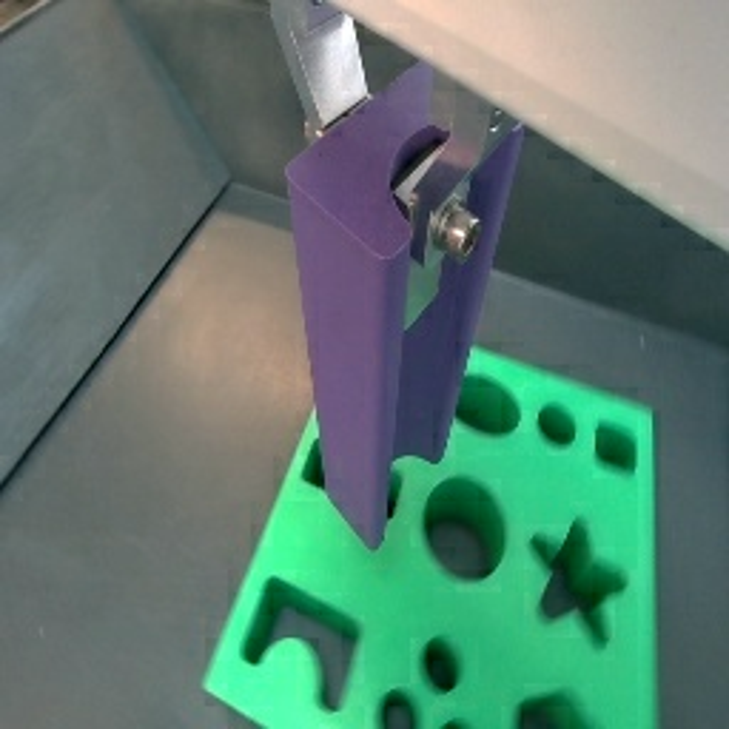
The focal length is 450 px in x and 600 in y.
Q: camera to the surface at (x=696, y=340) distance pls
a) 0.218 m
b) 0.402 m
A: b
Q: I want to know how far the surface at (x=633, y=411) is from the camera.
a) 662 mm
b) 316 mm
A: b
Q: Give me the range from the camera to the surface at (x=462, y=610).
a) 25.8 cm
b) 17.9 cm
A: a
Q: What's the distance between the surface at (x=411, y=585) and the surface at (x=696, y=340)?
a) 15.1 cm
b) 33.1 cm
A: b
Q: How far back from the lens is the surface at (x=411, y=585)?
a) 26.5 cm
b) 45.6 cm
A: a
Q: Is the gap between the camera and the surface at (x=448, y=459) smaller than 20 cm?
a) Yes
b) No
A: b
